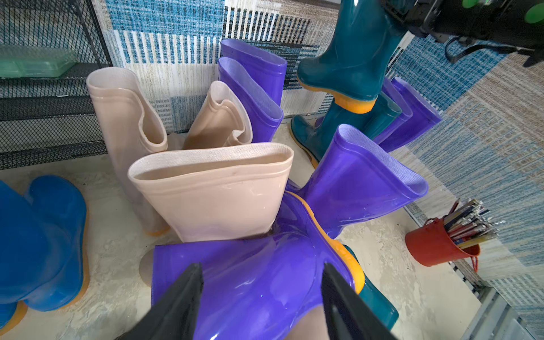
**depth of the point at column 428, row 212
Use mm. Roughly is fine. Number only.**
671

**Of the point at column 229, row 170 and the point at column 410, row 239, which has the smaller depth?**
point at column 229, row 170

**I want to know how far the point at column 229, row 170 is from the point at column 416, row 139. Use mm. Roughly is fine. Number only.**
739

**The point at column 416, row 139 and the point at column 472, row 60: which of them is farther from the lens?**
point at column 416, row 139

